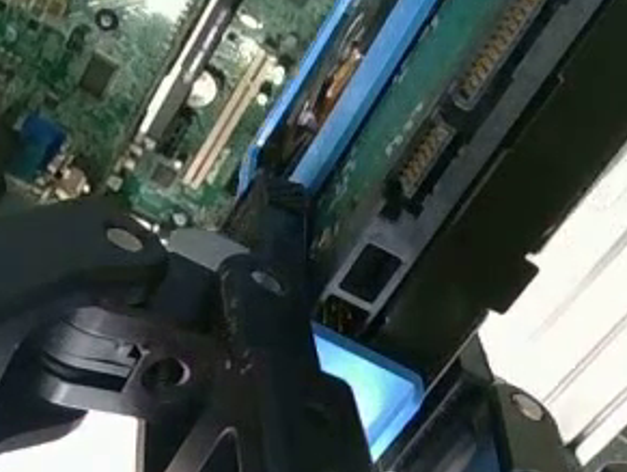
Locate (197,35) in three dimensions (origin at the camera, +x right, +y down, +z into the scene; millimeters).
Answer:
(-50, -86, 376)

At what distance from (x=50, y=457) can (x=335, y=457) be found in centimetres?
57.4

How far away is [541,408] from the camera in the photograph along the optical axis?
0.12 m

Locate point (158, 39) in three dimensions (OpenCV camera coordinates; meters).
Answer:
(-0.080, -0.100, 0.448)

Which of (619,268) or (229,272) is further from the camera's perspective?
(619,268)

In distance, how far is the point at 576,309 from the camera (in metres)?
0.54

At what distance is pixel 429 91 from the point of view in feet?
0.40

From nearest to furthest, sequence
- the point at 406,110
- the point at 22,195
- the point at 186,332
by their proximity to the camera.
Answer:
the point at 186,332, the point at 406,110, the point at 22,195

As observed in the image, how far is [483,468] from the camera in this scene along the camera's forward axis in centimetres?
11.3

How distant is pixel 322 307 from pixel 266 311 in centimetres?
2.1

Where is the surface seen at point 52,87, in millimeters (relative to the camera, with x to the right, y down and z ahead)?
(-139, -78, 460)

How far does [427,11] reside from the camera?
137 mm

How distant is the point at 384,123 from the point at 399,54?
0.01 metres

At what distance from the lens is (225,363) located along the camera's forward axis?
10.2cm

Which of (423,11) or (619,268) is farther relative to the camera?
(619,268)

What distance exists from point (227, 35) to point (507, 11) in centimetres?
34.6

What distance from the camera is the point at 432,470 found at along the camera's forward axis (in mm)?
125

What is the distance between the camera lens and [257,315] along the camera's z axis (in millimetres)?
104

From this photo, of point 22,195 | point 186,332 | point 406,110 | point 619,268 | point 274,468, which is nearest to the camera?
point 274,468

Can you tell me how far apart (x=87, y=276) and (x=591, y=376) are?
0.51 metres

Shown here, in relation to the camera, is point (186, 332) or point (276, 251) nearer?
point (186, 332)

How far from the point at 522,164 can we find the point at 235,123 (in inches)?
13.88

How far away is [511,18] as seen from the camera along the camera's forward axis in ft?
0.37
